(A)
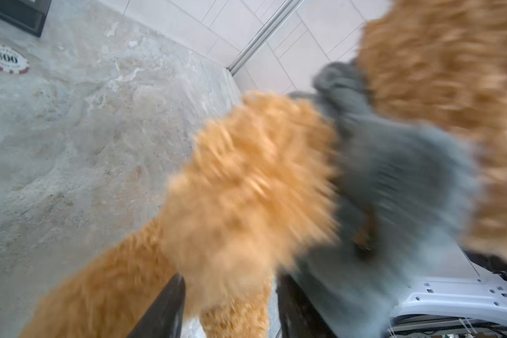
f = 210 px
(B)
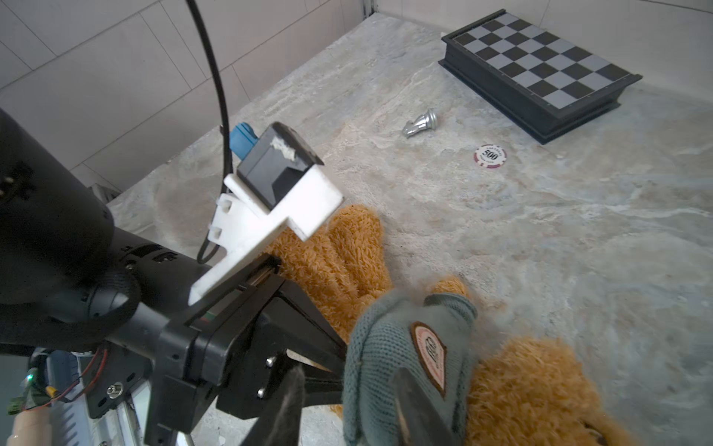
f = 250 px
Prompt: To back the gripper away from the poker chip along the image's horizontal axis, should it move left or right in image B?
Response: left

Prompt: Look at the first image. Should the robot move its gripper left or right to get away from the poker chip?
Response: right

